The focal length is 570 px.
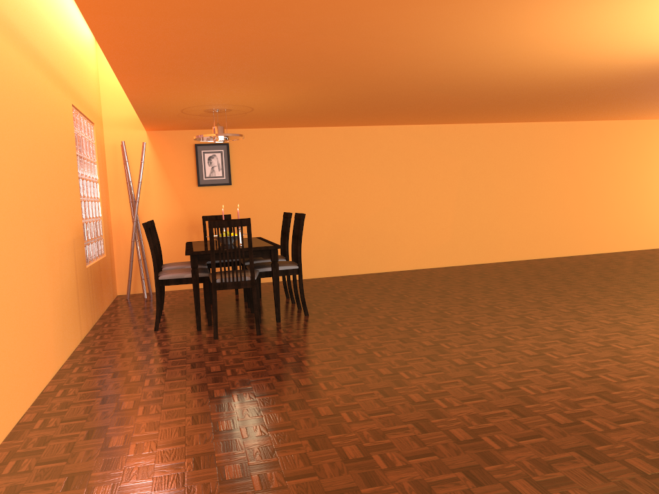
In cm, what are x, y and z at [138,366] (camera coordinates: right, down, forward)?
(-110, 69, 328)

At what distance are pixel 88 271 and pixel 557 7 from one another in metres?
3.70

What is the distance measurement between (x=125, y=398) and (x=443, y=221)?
490 cm

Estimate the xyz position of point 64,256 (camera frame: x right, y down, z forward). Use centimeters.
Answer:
(-170, 6, 364)

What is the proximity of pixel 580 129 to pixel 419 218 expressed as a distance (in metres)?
2.46

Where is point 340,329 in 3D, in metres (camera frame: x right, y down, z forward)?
(0.07, 0.57, 3.93)

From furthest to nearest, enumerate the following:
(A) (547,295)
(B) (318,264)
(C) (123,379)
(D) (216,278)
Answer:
(B) (318,264) > (A) (547,295) > (D) (216,278) > (C) (123,379)

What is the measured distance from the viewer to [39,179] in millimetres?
3174

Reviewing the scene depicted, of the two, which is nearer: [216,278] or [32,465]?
[32,465]

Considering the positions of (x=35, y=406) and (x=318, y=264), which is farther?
(x=318, y=264)

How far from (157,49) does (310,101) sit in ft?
6.36

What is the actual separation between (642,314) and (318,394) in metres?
2.54

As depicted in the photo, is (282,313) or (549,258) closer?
(282,313)

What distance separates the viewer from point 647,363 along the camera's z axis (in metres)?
2.85

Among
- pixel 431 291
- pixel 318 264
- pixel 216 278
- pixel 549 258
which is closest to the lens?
pixel 216 278

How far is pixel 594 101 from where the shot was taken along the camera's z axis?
560 centimetres

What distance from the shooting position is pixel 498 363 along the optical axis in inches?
117

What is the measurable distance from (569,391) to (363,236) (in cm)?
428

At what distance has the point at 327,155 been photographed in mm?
6496

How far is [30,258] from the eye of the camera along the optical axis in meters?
2.88

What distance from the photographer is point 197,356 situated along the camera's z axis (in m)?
3.44

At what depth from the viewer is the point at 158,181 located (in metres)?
6.07

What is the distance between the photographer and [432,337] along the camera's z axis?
358 cm
